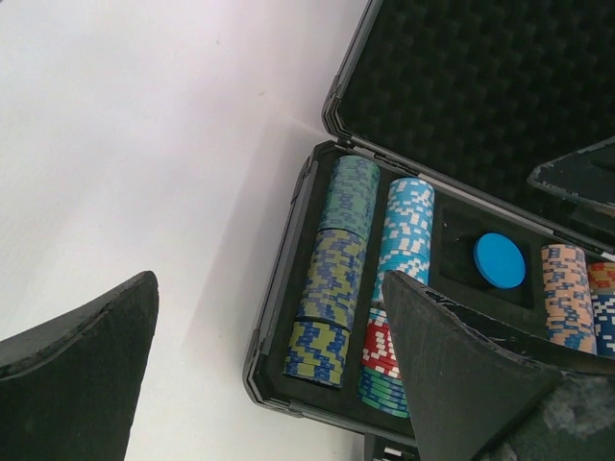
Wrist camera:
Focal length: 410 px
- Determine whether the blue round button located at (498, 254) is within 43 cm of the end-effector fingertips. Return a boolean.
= True
